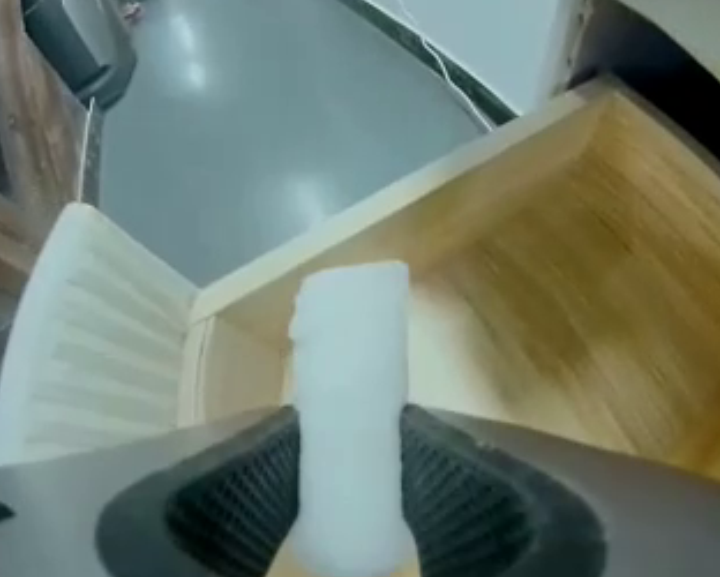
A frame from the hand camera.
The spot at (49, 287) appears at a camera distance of 0.087 meters.
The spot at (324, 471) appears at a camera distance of 0.104 meters.
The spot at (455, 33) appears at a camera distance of 0.891 meters.
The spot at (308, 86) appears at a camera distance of 1.184 meters.
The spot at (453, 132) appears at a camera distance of 0.992 meters.
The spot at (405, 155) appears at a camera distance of 0.986 meters.
